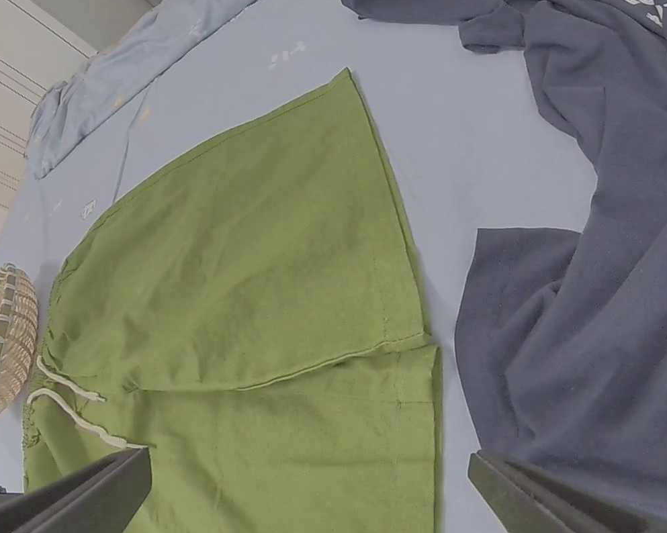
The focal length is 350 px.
### Quick one: depth of the point at [436, 349]? (Unit: centimetres)
Approximately 17.9 cm

### Which object has the greater depth, the point at [312, 397] or the point at [105, 246]?
The point at [105, 246]

### So how far away from us is the point at [365, 440] in this picture? (Unit: centimetres)
Approximately 18.1 cm

### By what amount is the point at [518, 9] deeper than the point at [526, 383]? (Unit: centimetres)
Approximately 9.4 cm

